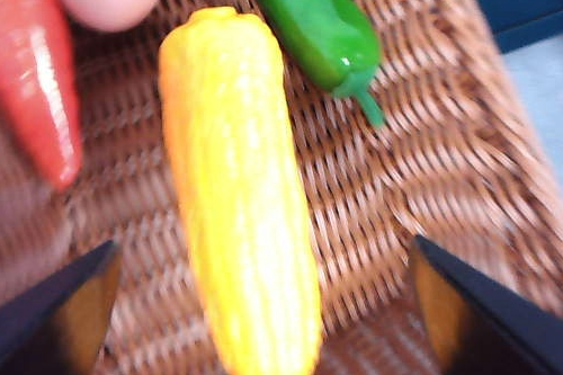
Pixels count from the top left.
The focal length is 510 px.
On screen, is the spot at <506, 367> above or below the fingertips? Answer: Below.
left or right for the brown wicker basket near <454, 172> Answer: Right.
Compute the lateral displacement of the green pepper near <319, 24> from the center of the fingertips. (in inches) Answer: 0.7 in to the right.
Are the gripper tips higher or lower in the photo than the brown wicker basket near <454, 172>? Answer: Lower.
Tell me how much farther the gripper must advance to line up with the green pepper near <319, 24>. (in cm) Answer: Around 8.7 cm.
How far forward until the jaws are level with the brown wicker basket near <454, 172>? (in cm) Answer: Around 7.2 cm.
